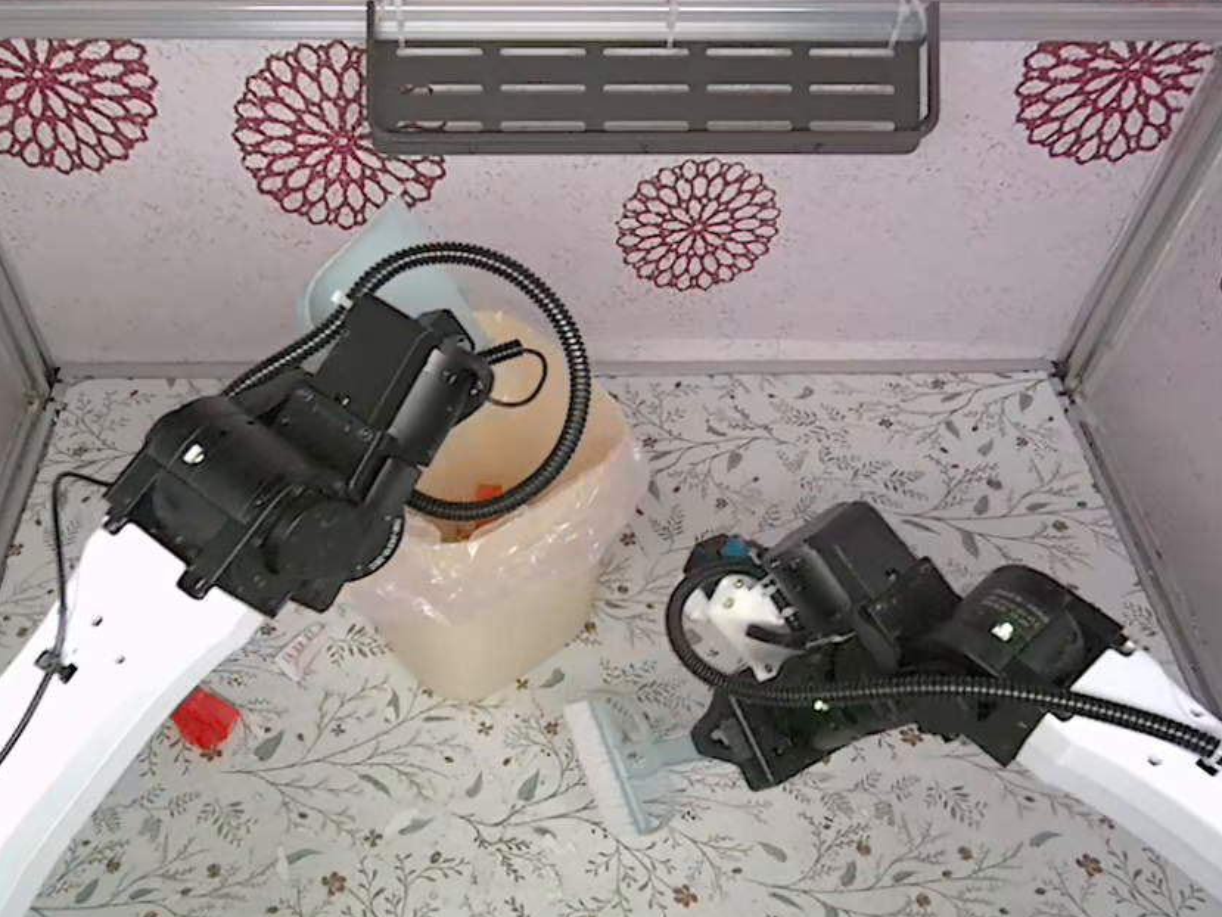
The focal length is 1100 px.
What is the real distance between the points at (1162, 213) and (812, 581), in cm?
78.0
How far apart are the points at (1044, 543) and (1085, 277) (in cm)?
31.8
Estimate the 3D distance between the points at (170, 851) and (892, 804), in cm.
60.1
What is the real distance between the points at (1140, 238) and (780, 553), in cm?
79.0
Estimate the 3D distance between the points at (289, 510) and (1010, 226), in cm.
97.7
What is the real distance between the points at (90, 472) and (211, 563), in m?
0.801
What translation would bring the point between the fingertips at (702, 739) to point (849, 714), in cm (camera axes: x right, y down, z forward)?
5.7, -4.7, -14.0
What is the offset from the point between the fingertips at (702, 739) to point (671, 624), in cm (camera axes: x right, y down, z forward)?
-4.0, -9.6, -13.3
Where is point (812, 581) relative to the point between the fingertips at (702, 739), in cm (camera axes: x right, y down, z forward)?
3.1, -12.2, -15.9
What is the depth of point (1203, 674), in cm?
105.1
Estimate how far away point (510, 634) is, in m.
0.809
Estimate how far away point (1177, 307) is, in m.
1.116
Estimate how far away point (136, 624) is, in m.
0.418
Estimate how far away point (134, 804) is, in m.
0.920
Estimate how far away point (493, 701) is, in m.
0.982
